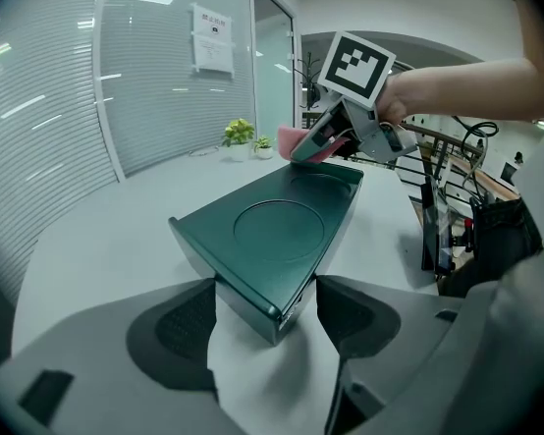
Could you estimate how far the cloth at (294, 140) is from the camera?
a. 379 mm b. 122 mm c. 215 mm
c
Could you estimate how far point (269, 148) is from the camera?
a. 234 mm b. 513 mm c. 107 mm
b
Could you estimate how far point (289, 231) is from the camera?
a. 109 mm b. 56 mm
a
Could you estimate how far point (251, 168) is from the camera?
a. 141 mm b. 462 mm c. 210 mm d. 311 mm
b
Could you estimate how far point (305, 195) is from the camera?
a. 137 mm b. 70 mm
a
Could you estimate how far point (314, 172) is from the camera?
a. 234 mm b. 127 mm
a
